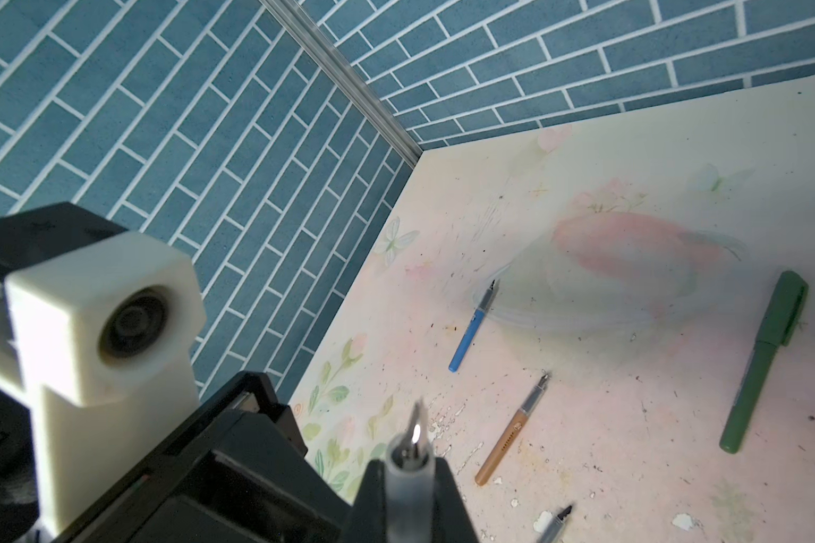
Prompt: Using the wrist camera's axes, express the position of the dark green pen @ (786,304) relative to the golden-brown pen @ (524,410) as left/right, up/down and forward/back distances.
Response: 16.6cm right, 10.9cm up, 9.4cm back.

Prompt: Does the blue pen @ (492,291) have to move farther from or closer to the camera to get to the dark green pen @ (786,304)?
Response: Closer.

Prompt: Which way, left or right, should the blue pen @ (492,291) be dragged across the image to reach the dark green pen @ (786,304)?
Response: Right.

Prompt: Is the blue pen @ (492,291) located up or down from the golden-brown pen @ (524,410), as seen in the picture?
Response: Up.

